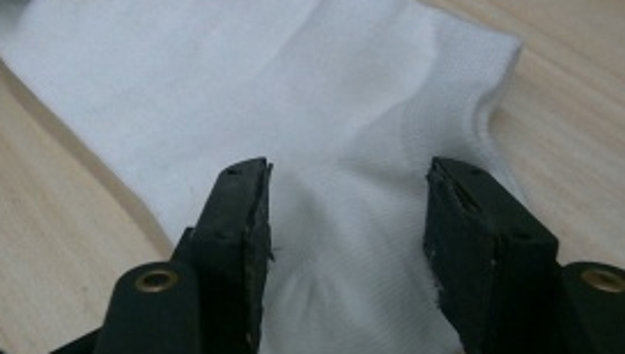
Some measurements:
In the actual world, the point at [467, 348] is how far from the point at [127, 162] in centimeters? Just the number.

8.7

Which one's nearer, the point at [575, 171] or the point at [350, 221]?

point at [350, 221]

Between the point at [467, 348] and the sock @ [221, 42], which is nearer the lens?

point at [467, 348]

